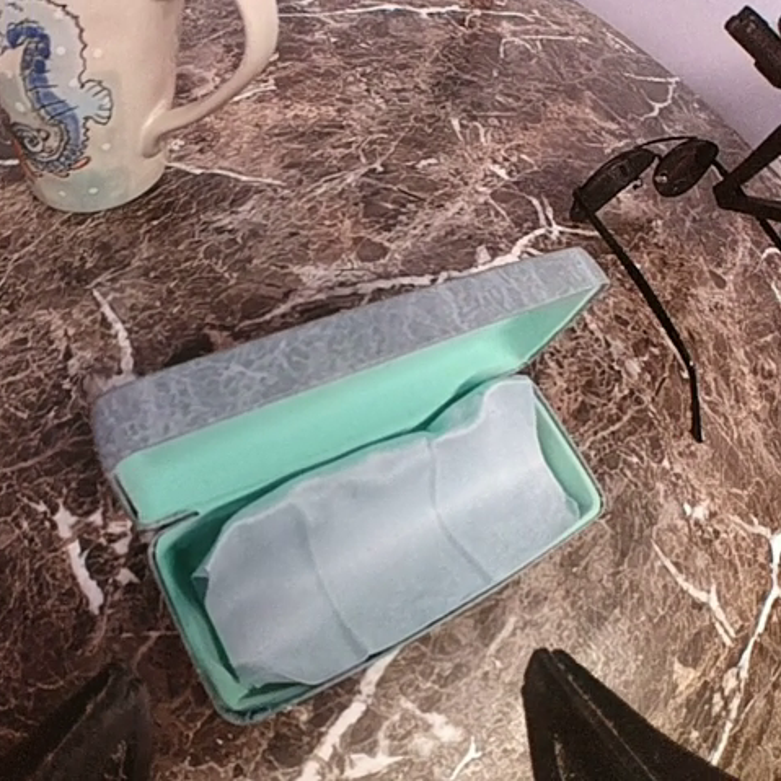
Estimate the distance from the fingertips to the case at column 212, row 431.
Approximately 2.3 in
